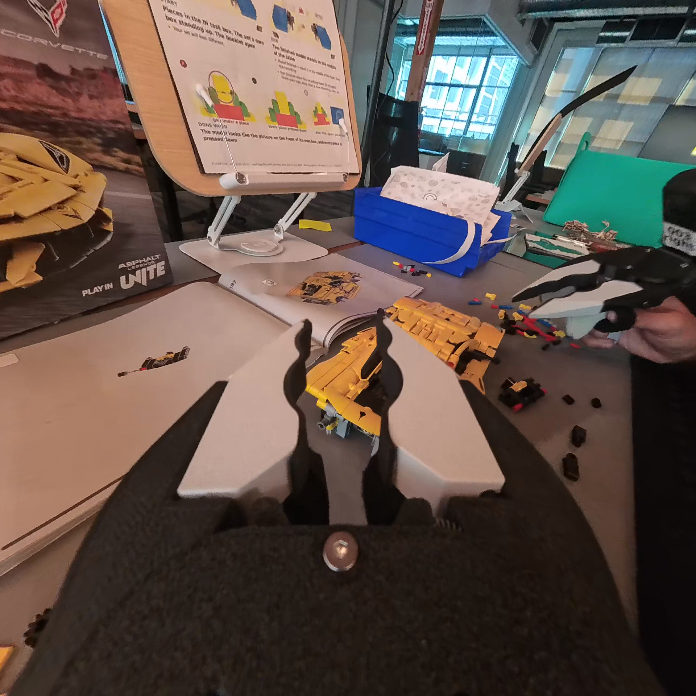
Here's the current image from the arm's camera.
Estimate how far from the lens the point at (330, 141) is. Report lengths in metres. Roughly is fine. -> ~0.46 metres
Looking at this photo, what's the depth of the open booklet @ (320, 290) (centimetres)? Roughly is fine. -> ~42 centimetres
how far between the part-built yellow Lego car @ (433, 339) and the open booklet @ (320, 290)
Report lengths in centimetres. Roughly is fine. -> ~22 centimetres
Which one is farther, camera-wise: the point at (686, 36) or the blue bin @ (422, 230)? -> The point at (686, 36)
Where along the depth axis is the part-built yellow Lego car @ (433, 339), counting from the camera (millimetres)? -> ~250 millimetres
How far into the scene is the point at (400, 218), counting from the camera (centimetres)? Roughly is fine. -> ~58 centimetres
